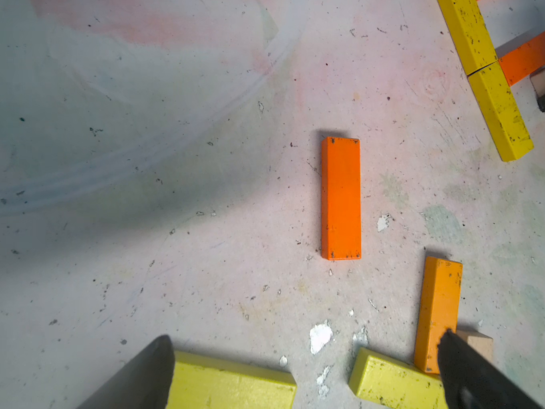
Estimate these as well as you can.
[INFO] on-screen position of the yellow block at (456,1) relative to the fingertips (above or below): above
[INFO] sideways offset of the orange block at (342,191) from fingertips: right: 27 mm
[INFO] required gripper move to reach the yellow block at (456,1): right: 141 mm / up: 116 mm / forward: 234 mm
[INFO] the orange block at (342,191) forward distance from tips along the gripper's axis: 119 mm
